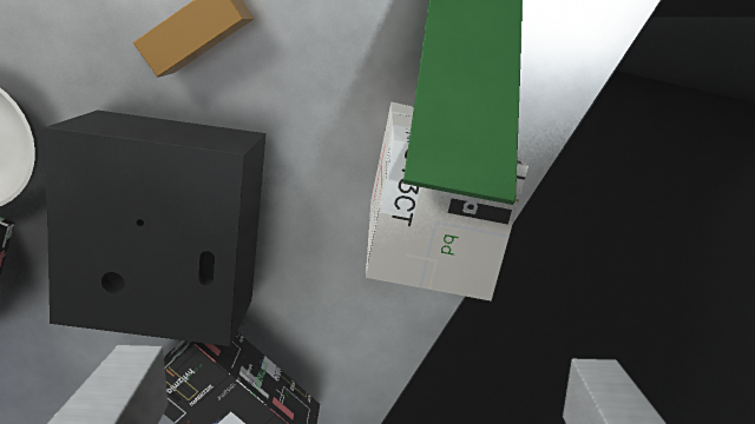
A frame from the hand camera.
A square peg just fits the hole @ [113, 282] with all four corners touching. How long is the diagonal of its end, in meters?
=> Approximately 0.016 m
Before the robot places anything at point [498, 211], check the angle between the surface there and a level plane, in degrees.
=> Approximately 0°
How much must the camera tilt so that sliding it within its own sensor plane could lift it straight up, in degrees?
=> Approximately 73°
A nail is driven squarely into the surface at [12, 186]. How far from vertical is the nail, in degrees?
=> Approximately 47°
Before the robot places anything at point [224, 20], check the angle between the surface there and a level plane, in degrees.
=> Approximately 1°
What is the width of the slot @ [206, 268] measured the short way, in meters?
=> Approximately 0.010 m
